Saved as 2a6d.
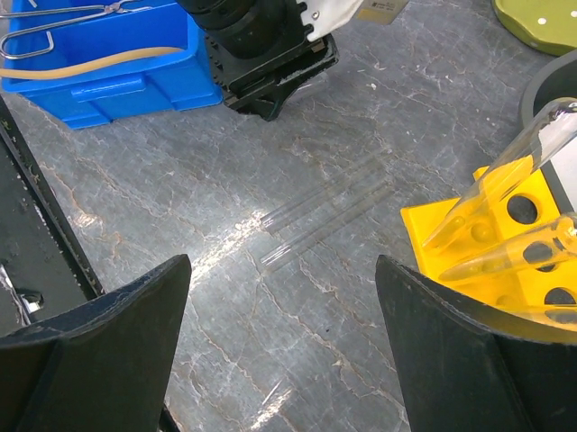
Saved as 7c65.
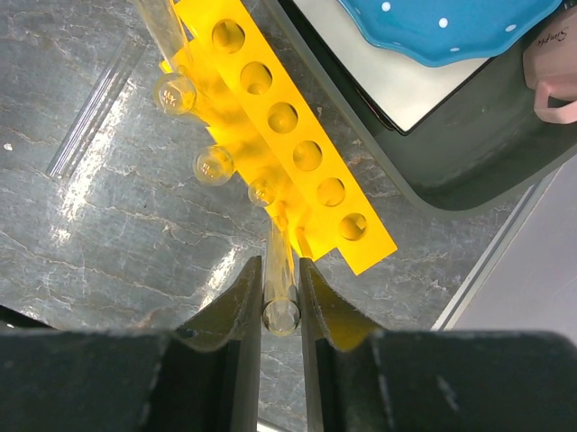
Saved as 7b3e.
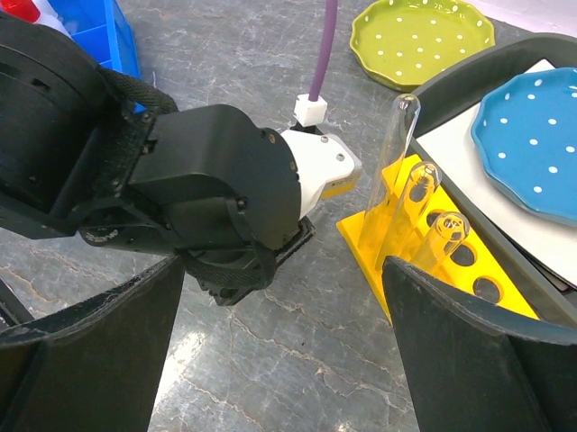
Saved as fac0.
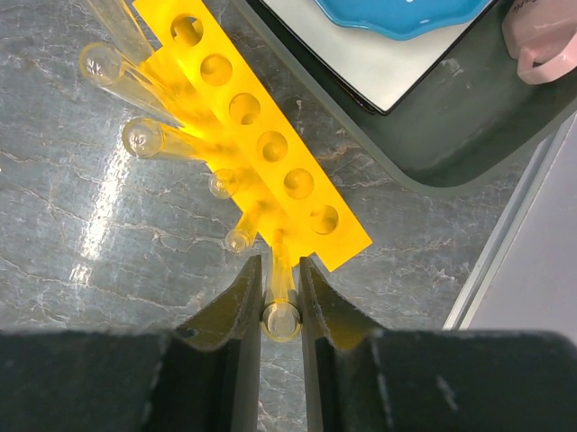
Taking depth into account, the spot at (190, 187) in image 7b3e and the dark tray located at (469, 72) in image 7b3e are 15.7 inches apart.
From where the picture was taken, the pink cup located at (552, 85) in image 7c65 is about 11.7 inches away.
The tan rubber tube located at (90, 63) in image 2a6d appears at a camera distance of 11.9 inches.
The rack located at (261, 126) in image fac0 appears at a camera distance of 9.6 inches.
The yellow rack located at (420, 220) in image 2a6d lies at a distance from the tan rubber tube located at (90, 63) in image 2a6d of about 12.6 inches.
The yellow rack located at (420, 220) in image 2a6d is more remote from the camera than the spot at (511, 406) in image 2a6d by 9.9 inches.
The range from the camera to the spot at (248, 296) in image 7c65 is 3.9 inches.
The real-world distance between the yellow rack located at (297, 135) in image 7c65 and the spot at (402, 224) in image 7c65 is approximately 6.9 inches.
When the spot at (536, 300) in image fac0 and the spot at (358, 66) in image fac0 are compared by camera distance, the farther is the spot at (536, 300) in image fac0.
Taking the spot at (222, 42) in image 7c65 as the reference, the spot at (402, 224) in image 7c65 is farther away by 5.0 inches.
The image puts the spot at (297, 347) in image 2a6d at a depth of 12.4 inches.
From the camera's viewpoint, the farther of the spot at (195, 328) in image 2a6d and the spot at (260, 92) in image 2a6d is the spot at (195, 328) in image 2a6d.
